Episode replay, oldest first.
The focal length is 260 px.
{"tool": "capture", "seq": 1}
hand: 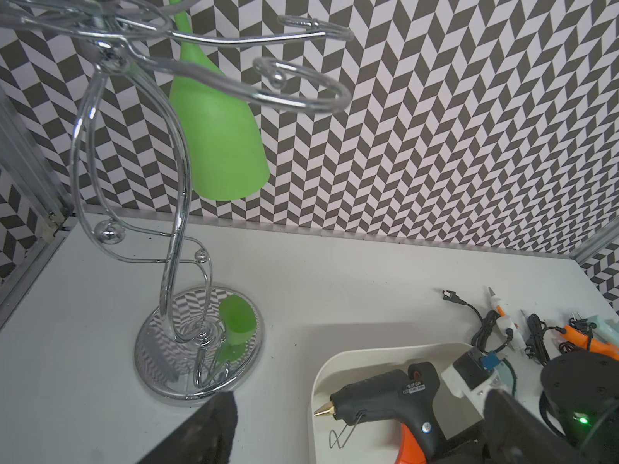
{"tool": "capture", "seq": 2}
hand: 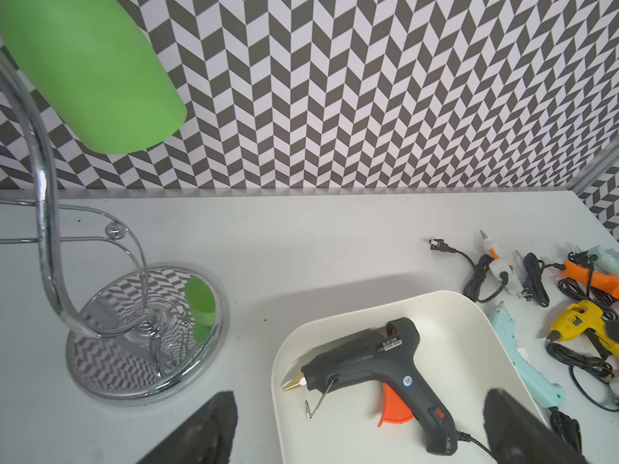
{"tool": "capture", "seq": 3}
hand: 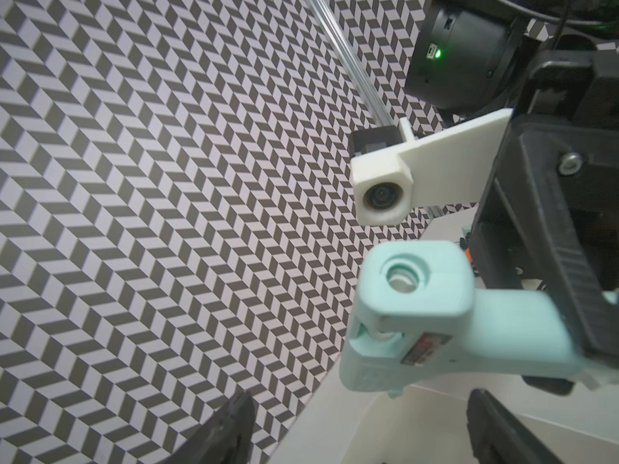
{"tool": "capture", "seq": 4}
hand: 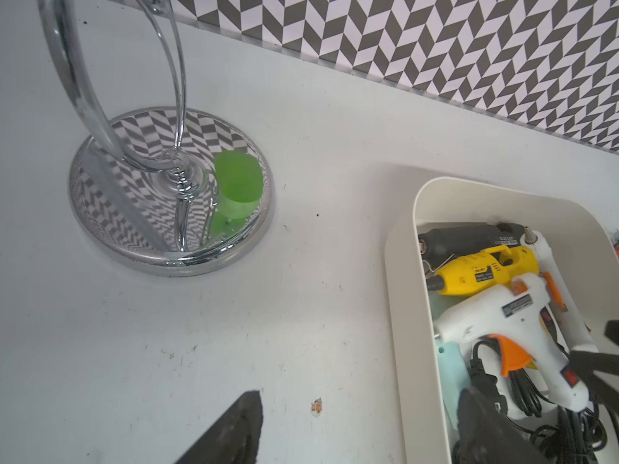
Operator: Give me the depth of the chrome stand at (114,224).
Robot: 10.1 in
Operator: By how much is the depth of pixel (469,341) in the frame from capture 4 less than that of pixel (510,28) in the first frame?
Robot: 3.3 in
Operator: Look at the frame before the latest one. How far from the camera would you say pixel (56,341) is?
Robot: 15.3 in
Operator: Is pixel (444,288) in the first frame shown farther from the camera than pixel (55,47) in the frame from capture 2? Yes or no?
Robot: yes
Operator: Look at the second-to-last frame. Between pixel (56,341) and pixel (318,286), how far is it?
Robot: 16.2 in
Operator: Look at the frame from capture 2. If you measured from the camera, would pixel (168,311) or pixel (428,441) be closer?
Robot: pixel (428,441)
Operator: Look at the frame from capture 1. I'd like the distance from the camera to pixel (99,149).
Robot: 16.8 in
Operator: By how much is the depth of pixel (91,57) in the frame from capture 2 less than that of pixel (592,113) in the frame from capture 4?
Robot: 11.6 in
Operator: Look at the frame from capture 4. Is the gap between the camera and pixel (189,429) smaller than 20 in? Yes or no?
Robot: yes
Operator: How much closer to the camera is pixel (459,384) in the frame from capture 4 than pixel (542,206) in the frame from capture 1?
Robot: 12.4 in
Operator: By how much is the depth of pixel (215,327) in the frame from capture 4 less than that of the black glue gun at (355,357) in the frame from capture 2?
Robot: 1.9 in
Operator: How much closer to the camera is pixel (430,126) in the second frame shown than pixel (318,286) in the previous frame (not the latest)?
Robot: 5.3 in
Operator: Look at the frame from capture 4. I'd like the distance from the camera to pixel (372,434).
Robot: 8.5 in
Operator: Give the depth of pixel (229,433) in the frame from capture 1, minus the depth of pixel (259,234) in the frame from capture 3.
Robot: -17.9 in
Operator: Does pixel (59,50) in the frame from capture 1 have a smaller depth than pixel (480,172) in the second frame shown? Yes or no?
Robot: yes
